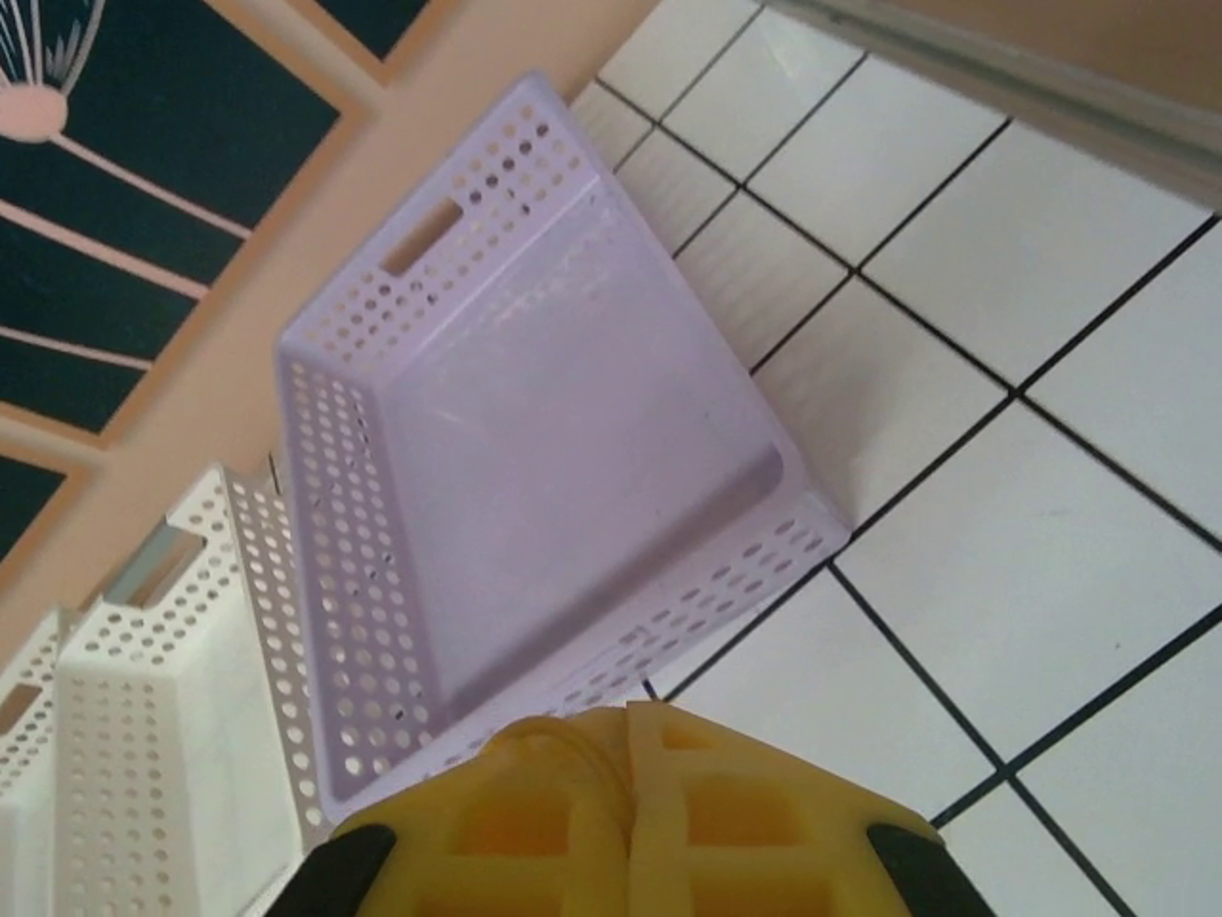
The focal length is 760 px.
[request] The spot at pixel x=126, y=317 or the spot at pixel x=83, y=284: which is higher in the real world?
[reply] The spot at pixel x=83, y=284
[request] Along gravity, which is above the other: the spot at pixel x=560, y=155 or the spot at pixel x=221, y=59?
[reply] The spot at pixel x=221, y=59
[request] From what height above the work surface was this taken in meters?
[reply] 0.302 m
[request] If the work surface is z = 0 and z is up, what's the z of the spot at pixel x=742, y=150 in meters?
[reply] 0.000 m
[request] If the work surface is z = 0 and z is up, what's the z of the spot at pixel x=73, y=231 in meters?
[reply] 0.196 m
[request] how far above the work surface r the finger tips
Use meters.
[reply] 0.220 m
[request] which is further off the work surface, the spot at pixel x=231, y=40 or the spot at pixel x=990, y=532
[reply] The spot at pixel x=231, y=40
